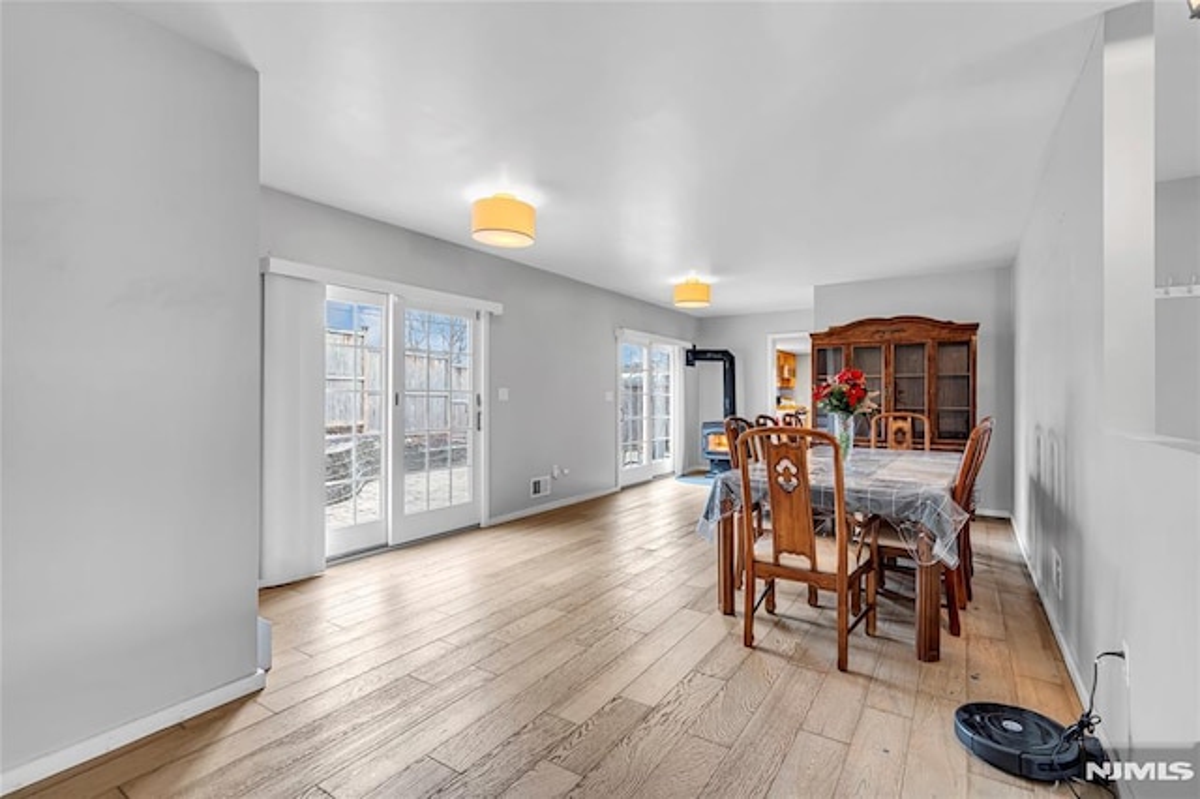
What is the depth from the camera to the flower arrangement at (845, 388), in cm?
316.2
